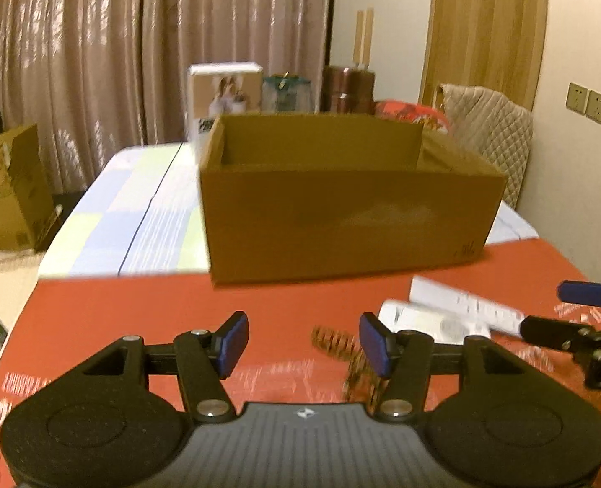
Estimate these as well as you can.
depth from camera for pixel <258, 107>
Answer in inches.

21.8 in

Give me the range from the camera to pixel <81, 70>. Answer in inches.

41.1 in

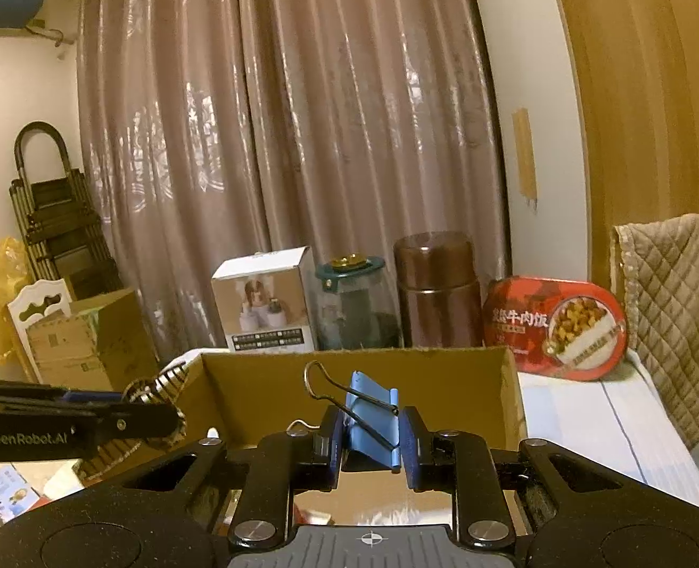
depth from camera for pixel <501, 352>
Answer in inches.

13.0 in

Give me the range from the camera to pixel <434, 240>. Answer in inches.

20.1 in

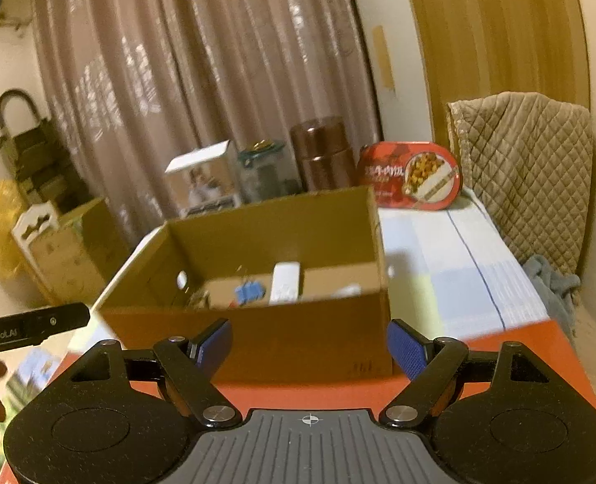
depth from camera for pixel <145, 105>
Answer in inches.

55.1 in

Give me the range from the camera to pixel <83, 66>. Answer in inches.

49.4 in

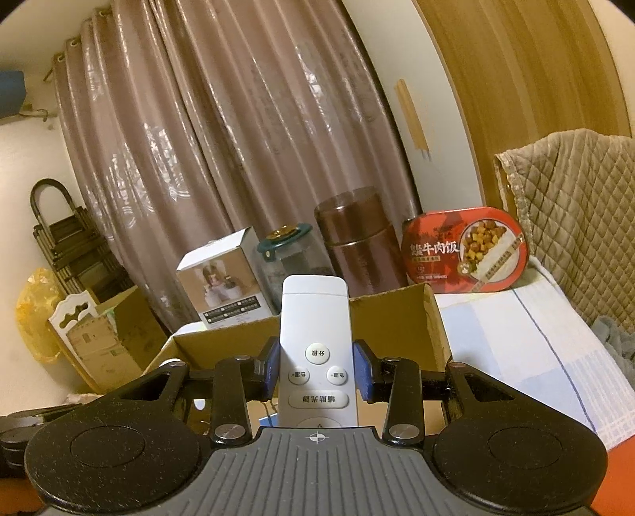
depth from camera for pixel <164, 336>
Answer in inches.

47.7 in

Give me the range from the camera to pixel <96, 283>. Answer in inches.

58.4 in

